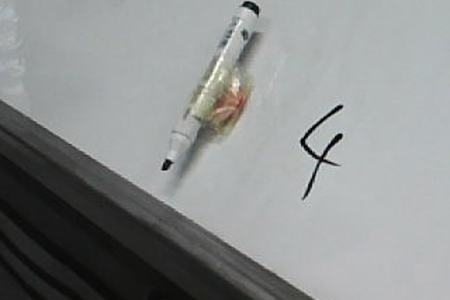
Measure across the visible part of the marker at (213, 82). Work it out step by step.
True size ≈ 12.7 cm
Edges: (168, 167), (255, 3)
Apparent size = √((255 - 168)² + (167 - 3)²) = 186 px
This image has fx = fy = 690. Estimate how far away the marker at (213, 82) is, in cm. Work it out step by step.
Depth = focal length · true size / apparent size = 690 · 12.7 / 186 = 47.1 cm
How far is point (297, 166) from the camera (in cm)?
41.3
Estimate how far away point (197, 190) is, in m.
0.444
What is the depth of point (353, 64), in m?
0.427
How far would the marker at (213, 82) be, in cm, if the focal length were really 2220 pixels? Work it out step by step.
Depth = focal length · true size / apparent size = 2220 · 12.7 / 186 = 151.6 cm
